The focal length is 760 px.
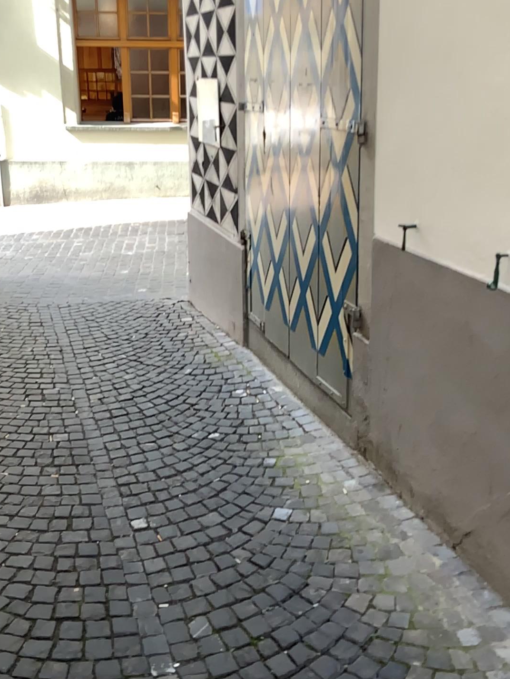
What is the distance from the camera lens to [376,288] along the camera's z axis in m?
3.03

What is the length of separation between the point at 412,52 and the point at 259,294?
6.77 ft

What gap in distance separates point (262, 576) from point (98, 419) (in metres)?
1.56

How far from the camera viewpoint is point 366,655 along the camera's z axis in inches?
87.1

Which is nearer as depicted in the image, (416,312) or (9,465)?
(416,312)

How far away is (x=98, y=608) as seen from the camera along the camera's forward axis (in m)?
2.41

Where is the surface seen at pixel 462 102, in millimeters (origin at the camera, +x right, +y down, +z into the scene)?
(626, -716, 2296)

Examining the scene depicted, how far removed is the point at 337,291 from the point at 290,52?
3.85 feet

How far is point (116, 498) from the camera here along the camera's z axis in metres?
3.11

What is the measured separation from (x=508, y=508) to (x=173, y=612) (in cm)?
109

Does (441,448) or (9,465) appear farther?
(9,465)

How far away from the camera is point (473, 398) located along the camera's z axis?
95.9 inches

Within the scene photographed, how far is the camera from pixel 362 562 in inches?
104

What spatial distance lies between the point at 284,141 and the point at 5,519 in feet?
7.20

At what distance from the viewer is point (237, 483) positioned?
3.24 metres

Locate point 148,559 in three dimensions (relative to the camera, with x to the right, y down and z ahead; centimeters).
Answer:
(-38, 78, 269)

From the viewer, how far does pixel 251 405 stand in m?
4.02

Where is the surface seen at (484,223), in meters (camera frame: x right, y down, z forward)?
(0.69, -0.35, 2.29)

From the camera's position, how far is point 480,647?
7.27 ft

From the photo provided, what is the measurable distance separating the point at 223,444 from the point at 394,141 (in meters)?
1.62
